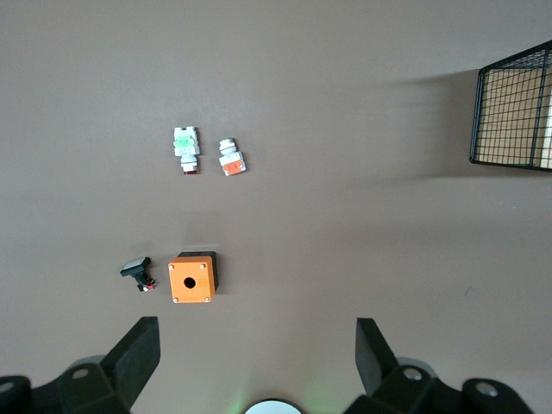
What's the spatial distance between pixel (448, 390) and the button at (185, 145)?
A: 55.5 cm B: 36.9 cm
A

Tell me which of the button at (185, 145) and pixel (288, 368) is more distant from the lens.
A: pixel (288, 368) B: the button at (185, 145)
A

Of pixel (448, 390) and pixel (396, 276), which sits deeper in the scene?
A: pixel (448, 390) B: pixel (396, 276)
B

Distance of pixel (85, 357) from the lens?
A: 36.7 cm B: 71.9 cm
B

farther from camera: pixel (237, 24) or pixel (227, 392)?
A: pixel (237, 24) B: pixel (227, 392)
B

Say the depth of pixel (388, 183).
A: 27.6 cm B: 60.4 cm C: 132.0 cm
B

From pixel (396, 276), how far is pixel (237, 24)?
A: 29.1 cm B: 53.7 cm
B

